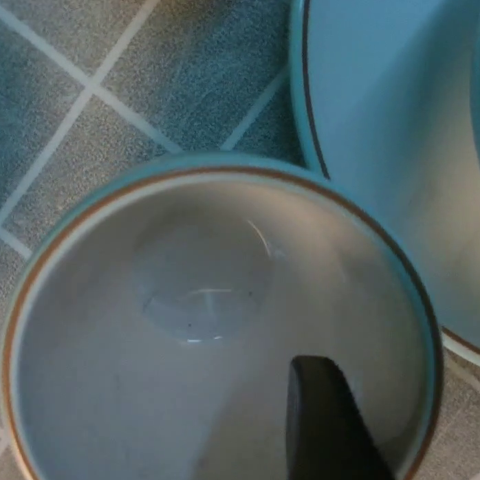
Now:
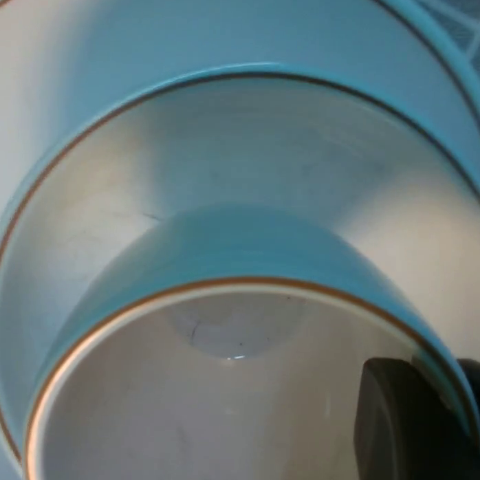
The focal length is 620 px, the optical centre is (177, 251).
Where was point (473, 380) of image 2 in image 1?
on the gripper
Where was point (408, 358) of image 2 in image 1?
on the gripper
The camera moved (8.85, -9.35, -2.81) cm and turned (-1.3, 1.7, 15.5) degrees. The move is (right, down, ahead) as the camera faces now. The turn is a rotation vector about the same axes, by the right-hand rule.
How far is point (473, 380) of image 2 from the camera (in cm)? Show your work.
Same point in image 1: it moves with the camera, so can't triangulate
Estimated depth ≈ 10.7 cm
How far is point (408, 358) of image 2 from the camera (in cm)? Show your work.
Same point in image 1: it moves with the camera, so can't triangulate
Estimated depth ≈ 11.0 cm
